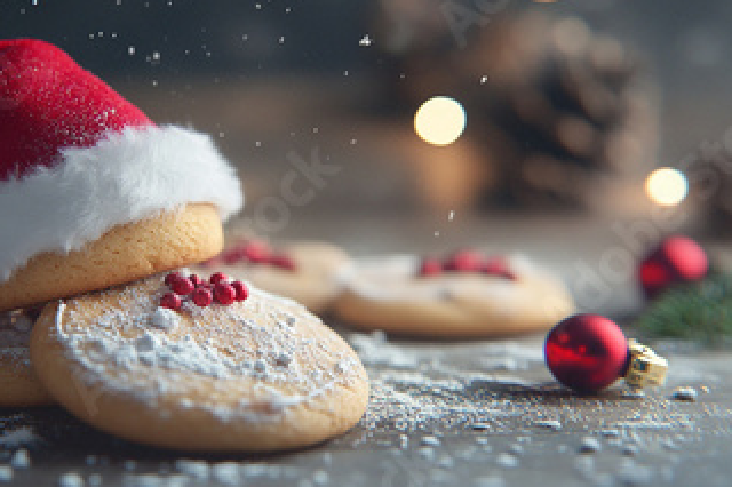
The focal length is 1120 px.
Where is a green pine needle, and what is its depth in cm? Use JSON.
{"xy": [717, 309], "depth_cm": 30.1}
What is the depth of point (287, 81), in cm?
44.6
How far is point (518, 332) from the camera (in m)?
0.308
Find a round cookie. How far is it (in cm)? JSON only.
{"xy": [200, 371], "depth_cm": 21.8}
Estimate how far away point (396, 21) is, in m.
0.436
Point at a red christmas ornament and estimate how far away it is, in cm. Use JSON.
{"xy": [586, 353], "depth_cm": 24.8}
